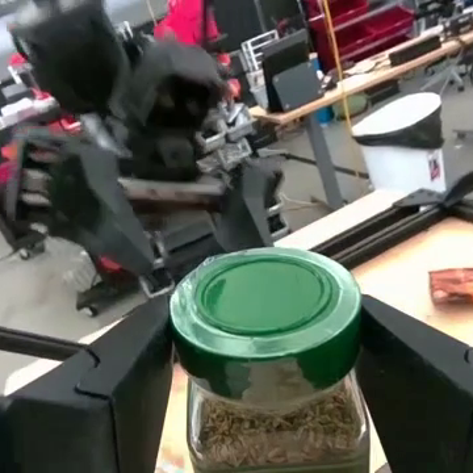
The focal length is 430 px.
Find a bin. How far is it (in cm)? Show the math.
Pixel: (398, 138)
Endpoints: (360, 146), (442, 141)
Size in pixels = √((442 − 360)² + (146 − 141)²) = 82 px
True size ≈ 39.4 cm
Depth = focal length × true size / size in pixels = 430 × 39.4 / 82 = 206.6 cm
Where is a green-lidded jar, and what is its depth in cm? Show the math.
Pixel: (264, 306)
Endpoints: (184, 367), (355, 358)
Size in pixels = √((355 − 184)² + (367 − 358)²) = 171 px
True size ≈ 3.5 cm
Depth = focal length × true size / size in pixels = 430 × 3.5 / 171 = 8.8 cm
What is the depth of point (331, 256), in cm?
63.7
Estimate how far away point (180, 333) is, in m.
0.088
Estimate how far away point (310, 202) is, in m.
2.883
